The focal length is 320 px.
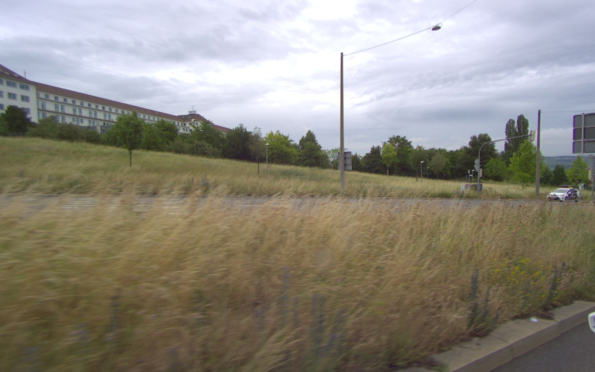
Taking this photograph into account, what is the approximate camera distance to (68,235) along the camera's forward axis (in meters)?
3.36

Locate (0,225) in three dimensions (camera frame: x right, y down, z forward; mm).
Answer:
(-3156, 401, 3364)

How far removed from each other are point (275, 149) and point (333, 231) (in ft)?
222

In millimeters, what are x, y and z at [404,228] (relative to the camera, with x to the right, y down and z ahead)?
(1529, 583, 4560)

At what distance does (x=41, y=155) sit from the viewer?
28.9 meters

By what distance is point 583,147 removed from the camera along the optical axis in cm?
1329

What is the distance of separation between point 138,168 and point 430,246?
2969 cm

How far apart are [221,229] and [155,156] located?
3979 centimetres

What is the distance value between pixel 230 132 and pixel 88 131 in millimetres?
28649

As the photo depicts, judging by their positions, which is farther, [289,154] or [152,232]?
[289,154]

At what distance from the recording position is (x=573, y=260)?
530cm

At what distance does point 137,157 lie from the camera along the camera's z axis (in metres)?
34.5

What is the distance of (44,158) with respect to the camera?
1104 inches

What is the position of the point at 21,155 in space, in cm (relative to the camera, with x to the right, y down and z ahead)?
(-2400, -255, 2759)

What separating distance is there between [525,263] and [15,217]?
679 cm

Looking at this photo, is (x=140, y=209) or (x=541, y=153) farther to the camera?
(x=541, y=153)

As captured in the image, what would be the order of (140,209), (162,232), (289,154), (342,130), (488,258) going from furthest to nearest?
(289,154) > (342,130) > (488,258) > (140,209) > (162,232)

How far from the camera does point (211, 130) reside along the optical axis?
239ft

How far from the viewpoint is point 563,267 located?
4.60m

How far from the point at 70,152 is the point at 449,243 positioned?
37347mm

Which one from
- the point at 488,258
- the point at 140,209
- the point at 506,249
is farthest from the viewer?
the point at 506,249

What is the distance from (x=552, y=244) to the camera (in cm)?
556

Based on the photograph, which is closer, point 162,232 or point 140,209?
point 162,232
